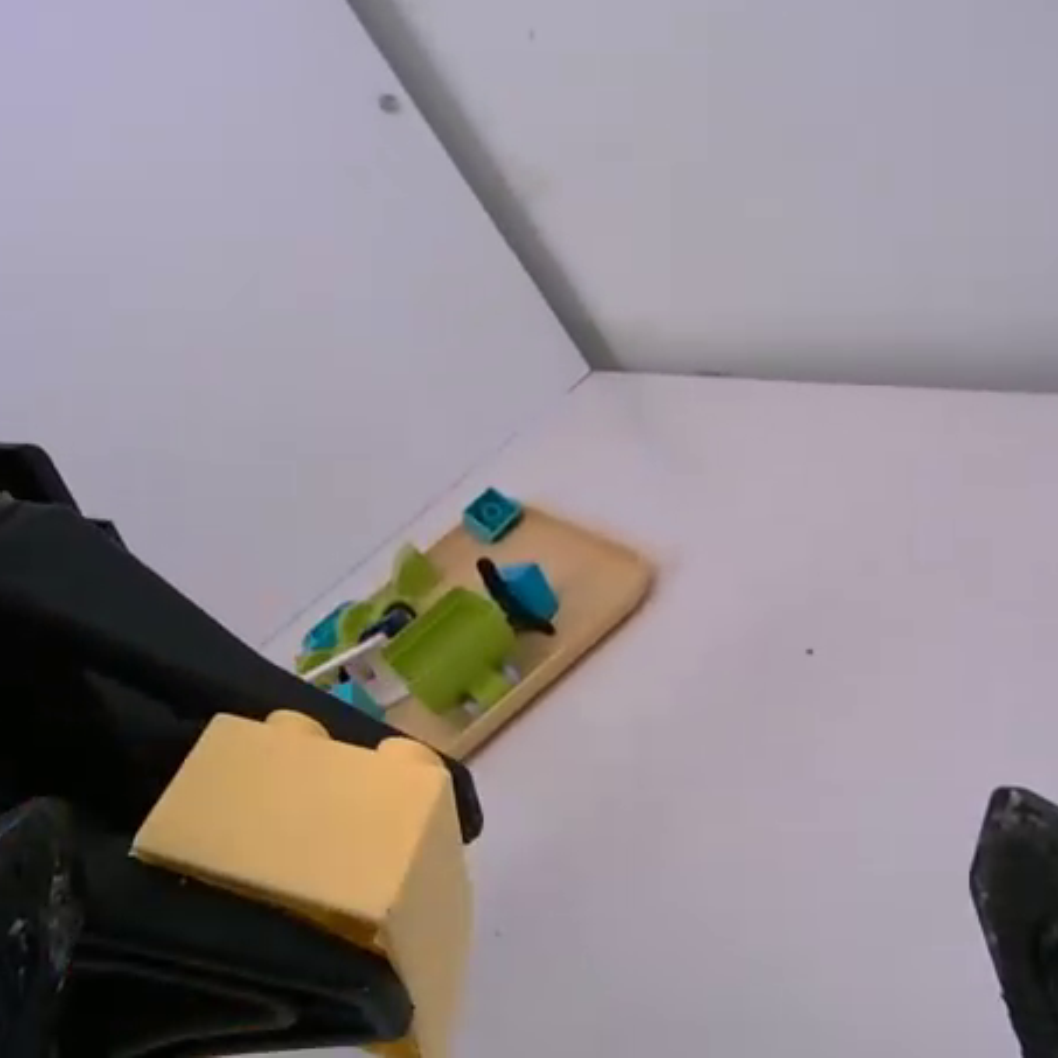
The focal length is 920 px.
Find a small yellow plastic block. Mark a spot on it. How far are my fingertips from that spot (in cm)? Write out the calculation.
Where the fingertips would meet: pixel (530, 844), depth ~ 9.5 cm
Small yellow plastic block: pixel (295, 818), depth ~ 10.3 cm
Forward = object depth - fingertip depth = 10.3 - 9.5 = 0.8 cm
Right of the fingertips ~ -2.6 cm
Down from the fingertips ~ 0.0 cm
Distance = sqrt(forward**2 + right**2 + down**2) = sqrt(0.8**2 + (-2.6)**2 + 0.0**2) = 2.7 cm
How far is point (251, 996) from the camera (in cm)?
10.3
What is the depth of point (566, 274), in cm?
83.4
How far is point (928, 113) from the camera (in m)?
0.420
